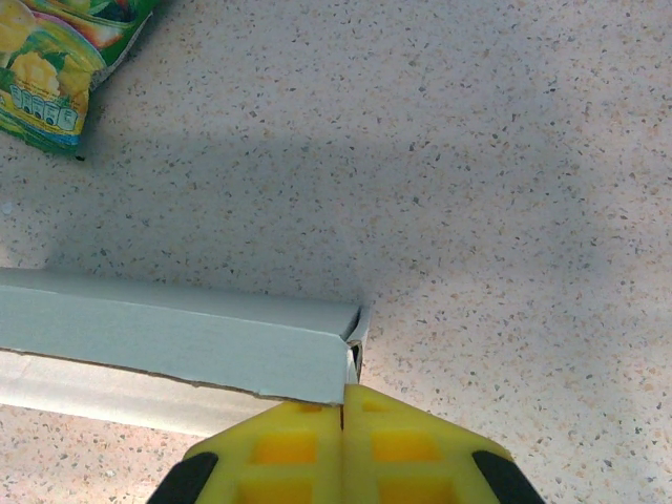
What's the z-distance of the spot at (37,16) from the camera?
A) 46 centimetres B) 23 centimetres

B

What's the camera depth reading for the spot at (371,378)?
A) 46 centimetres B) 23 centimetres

B

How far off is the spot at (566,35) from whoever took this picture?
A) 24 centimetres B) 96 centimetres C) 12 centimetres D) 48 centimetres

A

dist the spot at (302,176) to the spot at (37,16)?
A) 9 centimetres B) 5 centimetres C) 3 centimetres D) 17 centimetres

D

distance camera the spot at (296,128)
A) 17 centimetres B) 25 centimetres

B

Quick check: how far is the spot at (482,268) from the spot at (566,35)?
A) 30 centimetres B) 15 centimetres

B

